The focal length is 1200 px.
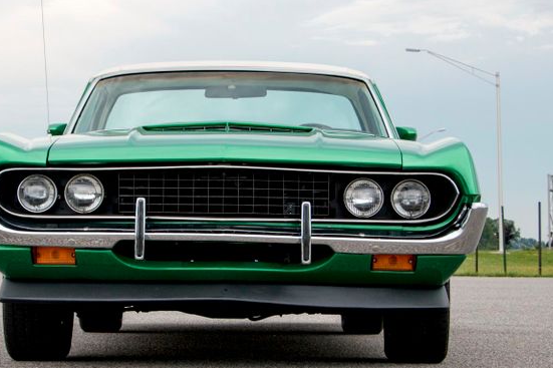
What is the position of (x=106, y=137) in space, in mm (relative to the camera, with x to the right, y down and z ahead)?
(-847, -231, 5946)

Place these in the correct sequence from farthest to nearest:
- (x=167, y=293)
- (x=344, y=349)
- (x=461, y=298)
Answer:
(x=461, y=298) > (x=344, y=349) > (x=167, y=293)

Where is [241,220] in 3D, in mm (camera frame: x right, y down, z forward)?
(-163, 168, 5544)

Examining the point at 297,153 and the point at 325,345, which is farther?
the point at 325,345

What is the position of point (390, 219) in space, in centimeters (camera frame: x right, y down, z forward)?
(54, 17, 565)

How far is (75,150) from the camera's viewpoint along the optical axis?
18.4 feet

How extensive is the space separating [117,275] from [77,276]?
19 cm

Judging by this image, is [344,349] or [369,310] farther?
[344,349]

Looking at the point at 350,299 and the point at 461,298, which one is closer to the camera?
the point at 350,299

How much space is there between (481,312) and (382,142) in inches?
204

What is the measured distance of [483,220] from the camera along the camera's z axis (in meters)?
5.64

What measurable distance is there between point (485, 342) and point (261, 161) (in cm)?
260

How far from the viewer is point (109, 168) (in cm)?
556

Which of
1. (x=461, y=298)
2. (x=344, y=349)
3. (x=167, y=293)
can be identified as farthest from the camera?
(x=461, y=298)

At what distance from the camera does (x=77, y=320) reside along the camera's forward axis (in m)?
9.20

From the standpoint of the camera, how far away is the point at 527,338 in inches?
310

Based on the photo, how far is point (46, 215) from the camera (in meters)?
5.56

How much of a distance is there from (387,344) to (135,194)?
150 centimetres

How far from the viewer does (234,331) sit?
8373mm

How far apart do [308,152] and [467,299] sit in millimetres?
7988

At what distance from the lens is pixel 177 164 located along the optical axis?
5.54 metres

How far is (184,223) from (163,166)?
0.92 ft

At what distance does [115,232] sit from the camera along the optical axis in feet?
18.0
